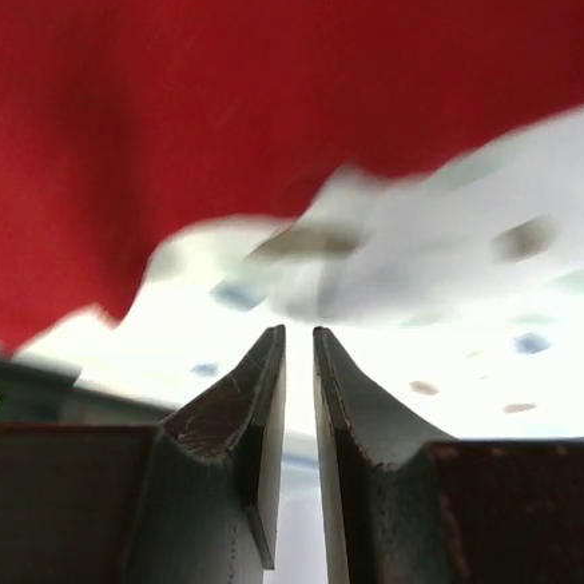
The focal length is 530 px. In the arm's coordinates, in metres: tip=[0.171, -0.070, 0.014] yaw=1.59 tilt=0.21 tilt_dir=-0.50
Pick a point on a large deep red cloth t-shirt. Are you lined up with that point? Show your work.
Large deep red cloth t-shirt: at (16, 182)
Going straight down, the gripper lands at: (301, 299)
Error right in the image ≈ -0.065 m
Error up in the image ≈ 0.045 m
Image right, in the arm's axes = (cos(yaw), sin(yaw)) = (cos(1.59), sin(1.59)) = (-0.019, 1.000)
Image up, in the arm's axes = (-sin(yaw), cos(yaw)) = (-1.000, -0.019)
Move = error right * image right + error up * image up = -0.065 * (-0.019, 1.000) + 0.045 * (-1.000, -0.019) = (-0.044, -0.066) m
Target = tip + move = (0.171, -0.070) + (-0.044, -0.066) = (0.127, -0.136) m
Length of the move = sqrt((-0.044)^2 + (-0.066)^2) = 0.079 m
Lined up (within 0.02 m)? 0.079 >= 0.02, so no
